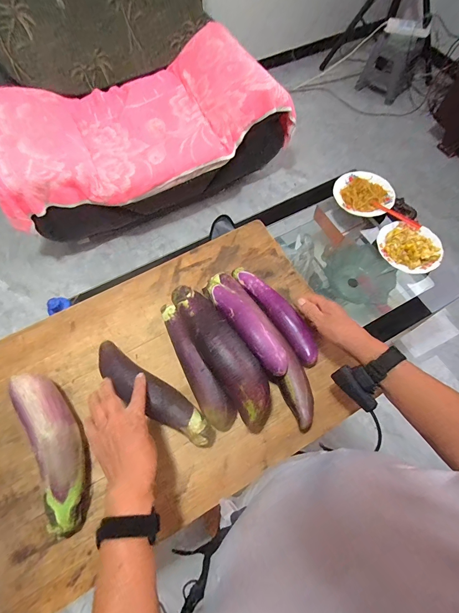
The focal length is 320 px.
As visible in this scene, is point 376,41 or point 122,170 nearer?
point 122,170

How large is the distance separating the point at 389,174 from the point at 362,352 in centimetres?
156.2

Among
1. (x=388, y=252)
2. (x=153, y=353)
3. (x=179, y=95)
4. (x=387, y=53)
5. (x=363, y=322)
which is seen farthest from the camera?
(x=387, y=53)

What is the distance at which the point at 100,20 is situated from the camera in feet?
4.28

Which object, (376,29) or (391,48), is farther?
(376,29)

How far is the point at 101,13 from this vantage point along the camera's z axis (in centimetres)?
129.5

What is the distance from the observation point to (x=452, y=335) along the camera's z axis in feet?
4.51

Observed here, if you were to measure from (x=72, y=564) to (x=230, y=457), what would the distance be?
0.880 ft

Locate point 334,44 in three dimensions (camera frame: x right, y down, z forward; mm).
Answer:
(684, -1705, 2054)

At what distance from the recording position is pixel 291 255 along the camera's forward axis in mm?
1138

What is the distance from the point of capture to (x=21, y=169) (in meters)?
1.14

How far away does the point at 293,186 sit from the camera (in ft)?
5.84

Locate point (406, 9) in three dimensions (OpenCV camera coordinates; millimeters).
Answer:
(1037, -1734, 1847)

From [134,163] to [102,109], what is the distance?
14.35 inches

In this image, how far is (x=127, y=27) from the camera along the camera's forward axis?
135.3 centimetres

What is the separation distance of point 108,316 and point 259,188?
1355 mm

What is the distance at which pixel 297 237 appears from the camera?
1265 millimetres

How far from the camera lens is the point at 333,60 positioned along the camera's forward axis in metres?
2.13

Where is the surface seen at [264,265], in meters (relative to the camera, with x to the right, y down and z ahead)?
(0.070, -0.081, 0.629)

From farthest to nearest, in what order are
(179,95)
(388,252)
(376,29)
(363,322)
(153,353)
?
(376,29) → (179,95) → (363,322) → (388,252) → (153,353)

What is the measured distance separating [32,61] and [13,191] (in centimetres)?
62.1

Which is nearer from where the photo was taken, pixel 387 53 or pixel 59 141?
pixel 59 141

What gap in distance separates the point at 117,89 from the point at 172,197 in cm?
51.7
